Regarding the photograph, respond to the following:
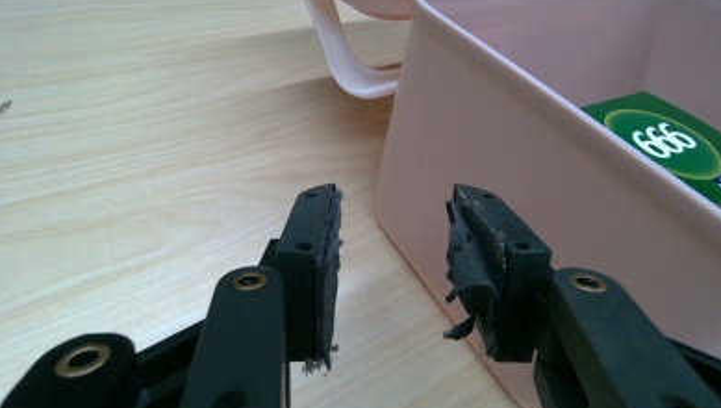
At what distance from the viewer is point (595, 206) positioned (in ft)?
0.368

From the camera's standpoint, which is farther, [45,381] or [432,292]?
[432,292]

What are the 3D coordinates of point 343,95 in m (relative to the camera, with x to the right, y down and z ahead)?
(-0.013, -0.088, 0.324)

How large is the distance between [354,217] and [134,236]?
11.9 centimetres

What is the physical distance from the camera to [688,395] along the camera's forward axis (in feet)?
0.156

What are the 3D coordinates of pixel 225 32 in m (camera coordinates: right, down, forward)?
(-0.124, -0.157, 0.365)

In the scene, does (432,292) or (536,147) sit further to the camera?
(432,292)

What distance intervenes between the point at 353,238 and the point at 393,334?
0.060 m

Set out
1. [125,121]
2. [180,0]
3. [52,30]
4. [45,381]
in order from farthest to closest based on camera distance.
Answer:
1. [180,0]
2. [52,30]
3. [125,121]
4. [45,381]

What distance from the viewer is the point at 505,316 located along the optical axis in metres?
0.077

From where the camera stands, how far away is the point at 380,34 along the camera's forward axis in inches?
15.92

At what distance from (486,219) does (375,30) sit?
370 mm

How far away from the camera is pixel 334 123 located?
0.297m

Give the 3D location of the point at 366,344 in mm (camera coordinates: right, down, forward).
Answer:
(3, 65, 189)

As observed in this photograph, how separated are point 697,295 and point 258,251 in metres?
0.180

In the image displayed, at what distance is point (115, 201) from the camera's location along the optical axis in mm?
224

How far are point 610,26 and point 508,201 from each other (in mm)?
185

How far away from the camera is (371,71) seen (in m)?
0.237

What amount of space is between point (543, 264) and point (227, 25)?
15.13 inches

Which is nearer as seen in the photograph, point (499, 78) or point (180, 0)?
point (499, 78)

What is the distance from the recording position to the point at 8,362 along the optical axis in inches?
6.44

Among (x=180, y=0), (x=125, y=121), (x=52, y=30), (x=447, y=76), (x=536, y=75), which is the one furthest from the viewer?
(x=180, y=0)

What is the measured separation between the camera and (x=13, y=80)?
28.0cm
